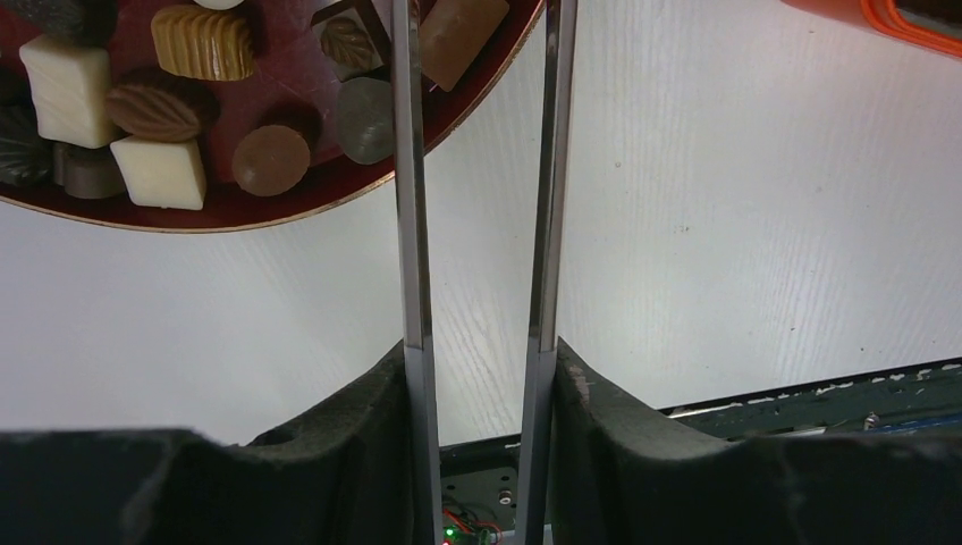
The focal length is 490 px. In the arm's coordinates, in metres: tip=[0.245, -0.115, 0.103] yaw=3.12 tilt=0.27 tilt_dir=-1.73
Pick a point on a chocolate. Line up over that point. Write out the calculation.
Chocolate: pixel (161, 105)
Spot straight below the gripper: (475, 196)
Gap right in the image ≈ -0.113 m
Gap up in the image ≈ 0.051 m
Image right, in the arm's axes = (cos(yaw), sin(yaw)) = (cos(3.12), sin(3.12)) = (-1.000, 0.022)
Image up, in the arm's axes = (-sin(yaw), cos(yaw)) = (-0.022, -1.000)
Move = gap right * image right + gap up * image up = -0.113 * (-1.000, 0.022) + 0.051 * (-0.022, -1.000) = (0.112, -0.053) m
Goal = tip + move = (0.245, -0.115) + (0.112, -0.053) = (0.357, -0.168) m
Distance to move = sqrt(0.112^2 + (-0.053)^2) = 0.124 m
Lined up already (within 0.02 m)? 0.124 >= 0.02, so no
